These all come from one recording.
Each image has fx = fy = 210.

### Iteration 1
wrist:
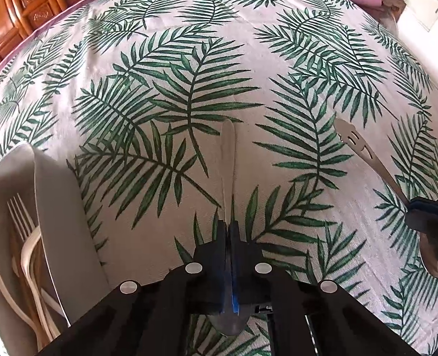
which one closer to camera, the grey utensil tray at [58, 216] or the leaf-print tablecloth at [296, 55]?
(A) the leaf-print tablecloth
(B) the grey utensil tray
(B)
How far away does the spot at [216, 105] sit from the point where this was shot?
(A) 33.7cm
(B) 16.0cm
(B)

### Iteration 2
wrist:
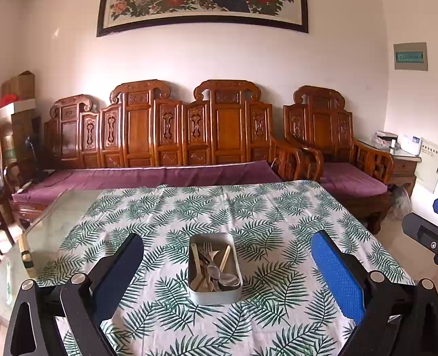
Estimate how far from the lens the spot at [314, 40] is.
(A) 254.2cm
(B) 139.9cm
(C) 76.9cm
(B)
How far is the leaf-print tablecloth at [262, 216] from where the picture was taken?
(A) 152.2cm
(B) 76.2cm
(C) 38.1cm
(B)
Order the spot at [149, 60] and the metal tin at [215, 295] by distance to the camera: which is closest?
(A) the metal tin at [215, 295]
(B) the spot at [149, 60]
(A)
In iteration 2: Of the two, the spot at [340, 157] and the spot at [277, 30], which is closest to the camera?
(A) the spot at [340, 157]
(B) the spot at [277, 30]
(B)
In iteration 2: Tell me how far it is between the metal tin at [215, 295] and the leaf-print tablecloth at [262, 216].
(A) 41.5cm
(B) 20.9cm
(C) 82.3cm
(A)
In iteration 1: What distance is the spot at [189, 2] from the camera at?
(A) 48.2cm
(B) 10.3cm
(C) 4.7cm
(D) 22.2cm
(D)
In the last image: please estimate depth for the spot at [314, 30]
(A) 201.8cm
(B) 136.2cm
(B)
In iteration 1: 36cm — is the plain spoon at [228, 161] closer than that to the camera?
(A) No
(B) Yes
(B)
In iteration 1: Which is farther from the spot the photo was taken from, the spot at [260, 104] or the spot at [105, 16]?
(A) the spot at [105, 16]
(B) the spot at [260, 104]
(A)
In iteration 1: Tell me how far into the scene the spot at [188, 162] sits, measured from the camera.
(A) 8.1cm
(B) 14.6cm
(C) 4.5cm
(B)
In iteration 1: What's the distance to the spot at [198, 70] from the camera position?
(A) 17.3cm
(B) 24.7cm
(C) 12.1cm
(A)
